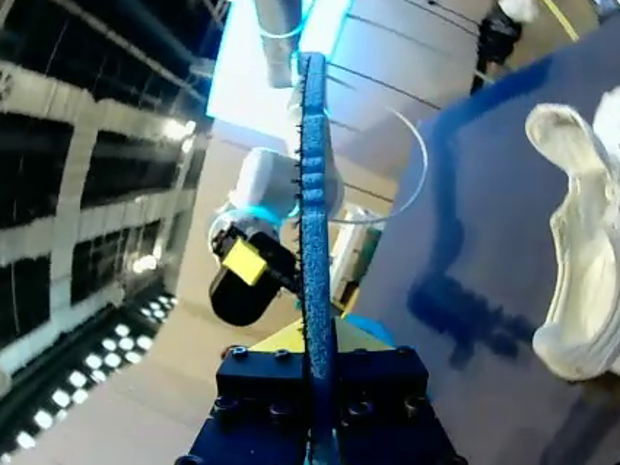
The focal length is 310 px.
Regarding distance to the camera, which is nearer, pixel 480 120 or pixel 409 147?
pixel 480 120

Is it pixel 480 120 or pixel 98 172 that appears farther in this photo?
pixel 98 172

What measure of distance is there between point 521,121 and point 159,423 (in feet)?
7.073

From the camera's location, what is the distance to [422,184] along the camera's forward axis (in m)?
0.833

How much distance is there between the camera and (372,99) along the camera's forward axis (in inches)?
83.39

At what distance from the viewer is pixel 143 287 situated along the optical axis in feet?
19.403

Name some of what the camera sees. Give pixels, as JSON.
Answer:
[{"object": "insole", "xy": [314, 267]}, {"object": "white shoe", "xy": [603, 235]}]

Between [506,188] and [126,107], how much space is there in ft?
15.924

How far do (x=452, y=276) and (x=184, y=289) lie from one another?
2.721 metres

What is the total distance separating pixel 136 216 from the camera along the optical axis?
4968 mm

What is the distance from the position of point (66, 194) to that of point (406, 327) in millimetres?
4544

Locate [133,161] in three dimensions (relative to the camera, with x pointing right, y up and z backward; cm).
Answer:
(-294.7, 111.1, -443.0)

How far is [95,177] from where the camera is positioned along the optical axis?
147.42 inches

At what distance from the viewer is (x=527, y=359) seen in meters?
0.289

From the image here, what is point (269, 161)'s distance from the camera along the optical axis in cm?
47.3

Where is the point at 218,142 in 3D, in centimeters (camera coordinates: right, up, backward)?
(-73.0, 69.8, -228.1)

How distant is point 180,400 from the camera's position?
182.8cm

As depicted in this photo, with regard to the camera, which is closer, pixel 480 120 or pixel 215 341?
pixel 480 120
